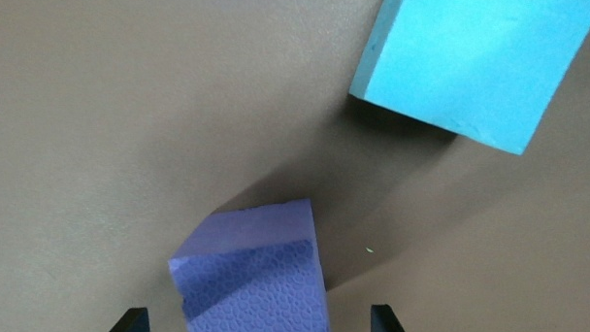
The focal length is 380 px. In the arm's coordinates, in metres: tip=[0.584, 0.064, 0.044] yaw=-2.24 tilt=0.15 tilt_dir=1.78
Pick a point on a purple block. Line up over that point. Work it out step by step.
Purple block: pixel (247, 273)
Where the gripper would land: (260, 310)
Offset right in the picture: about -0.003 m
Offset up in the picture: about 0.023 m
Picture right, in the arm's axes = (cos(yaw), sin(yaw)) = (cos(-2.24), sin(-2.24)) = (-0.620, -0.784)
Picture up, in the arm's axes = (-sin(yaw), cos(yaw)) = (0.784, -0.620)
Move = offset right * picture right + offset up * picture up = -0.003 * (-0.620, -0.784) + 0.023 * (0.784, -0.620) = (0.020, -0.012) m
Goal = tip + move = (0.584, 0.064) + (0.020, -0.012) = (0.604, 0.052) m
Length of the move = sqrt(0.020^2 + (-0.012)^2) = 0.023 m
Lined up to begin with (within 0.02 m)? 0.023 >= 0.02, so no
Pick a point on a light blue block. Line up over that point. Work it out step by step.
Light blue block: pixel (480, 30)
Where the gripper would land: (260, 310)
Offset right in the picture: about 0.079 m
Offset up in the picture: about 0.112 m
Picture right, in the arm's axes = (cos(yaw), sin(yaw)) = (cos(-2.24), sin(-2.24)) = (-0.620, -0.784)
Picture up, in the arm's axes = (-sin(yaw), cos(yaw)) = (0.784, -0.620)
Move = offset right * picture right + offset up * picture up = 0.079 * (-0.620, -0.784) + 0.112 * (0.784, -0.620) = (0.039, -0.131) m
Goal = tip + move = (0.584, 0.064) + (0.039, -0.131) = (0.623, -0.067) m
Length of the move = sqrt(0.039^2 + (-0.131)^2) = 0.137 m
Lined up to begin with (within 0.02 m)? 0.137 >= 0.02, so no
